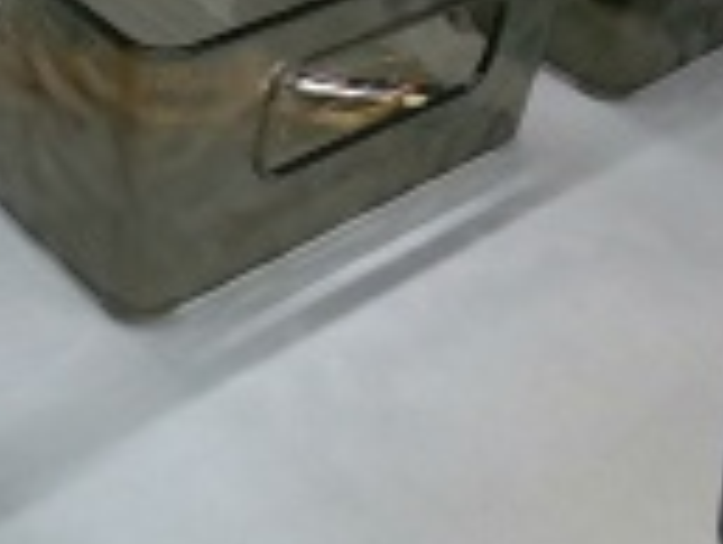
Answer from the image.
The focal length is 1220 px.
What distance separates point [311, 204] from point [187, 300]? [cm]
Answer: About 4.1 centimeters.
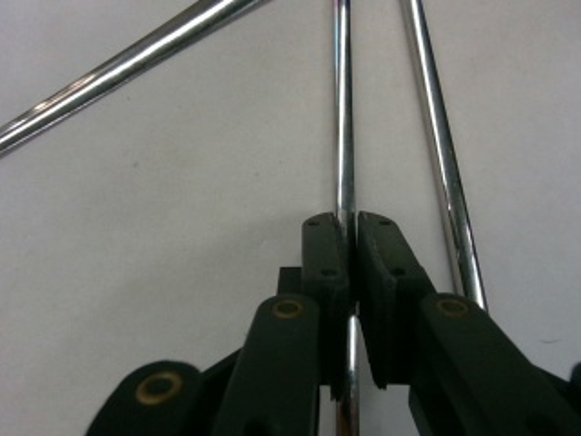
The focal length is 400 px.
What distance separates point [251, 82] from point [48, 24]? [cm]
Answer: About 6.1 centimeters.
